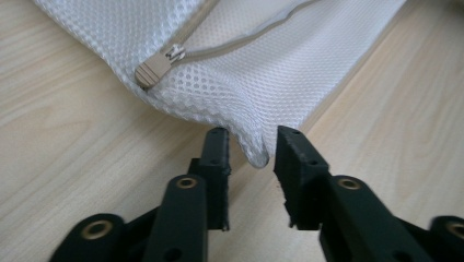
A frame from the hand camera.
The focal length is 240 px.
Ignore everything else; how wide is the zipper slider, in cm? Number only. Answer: 1.2
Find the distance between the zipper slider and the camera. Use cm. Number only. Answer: 12.2
